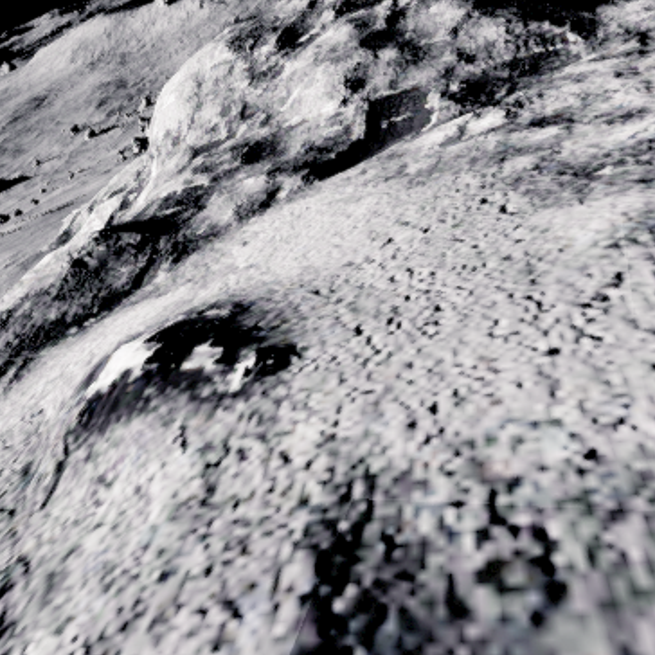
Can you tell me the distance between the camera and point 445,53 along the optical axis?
4.51 meters

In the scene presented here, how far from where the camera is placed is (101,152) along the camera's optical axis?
146 ft

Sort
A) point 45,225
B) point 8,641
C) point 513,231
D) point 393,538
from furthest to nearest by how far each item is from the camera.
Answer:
point 45,225, point 513,231, point 8,641, point 393,538

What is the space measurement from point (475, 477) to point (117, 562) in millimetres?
806

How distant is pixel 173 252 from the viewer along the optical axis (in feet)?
12.3

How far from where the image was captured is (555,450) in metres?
1.14

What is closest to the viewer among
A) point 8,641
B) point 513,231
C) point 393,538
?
point 393,538

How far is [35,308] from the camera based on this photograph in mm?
3771

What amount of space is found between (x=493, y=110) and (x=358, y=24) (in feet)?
9.96

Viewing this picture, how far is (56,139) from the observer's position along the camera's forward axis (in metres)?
60.8

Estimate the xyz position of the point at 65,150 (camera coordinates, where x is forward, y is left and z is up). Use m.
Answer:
(53.56, 24.74, 16.92)

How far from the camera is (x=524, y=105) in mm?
3026

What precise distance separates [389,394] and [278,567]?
0.50 metres

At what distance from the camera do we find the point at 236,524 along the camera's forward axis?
128 cm

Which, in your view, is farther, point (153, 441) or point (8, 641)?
point (153, 441)

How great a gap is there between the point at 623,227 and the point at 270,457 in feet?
4.00

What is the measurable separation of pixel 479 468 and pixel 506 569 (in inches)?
8.7

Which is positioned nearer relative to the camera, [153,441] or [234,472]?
[234,472]

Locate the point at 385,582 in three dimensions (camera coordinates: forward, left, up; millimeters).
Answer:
(1039, -103, -442)

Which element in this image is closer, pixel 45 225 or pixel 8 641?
pixel 8 641

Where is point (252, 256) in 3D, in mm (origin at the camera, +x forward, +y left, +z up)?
(2842, 370, 362)

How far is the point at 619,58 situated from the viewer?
3.14 metres

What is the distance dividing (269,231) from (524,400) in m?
2.12
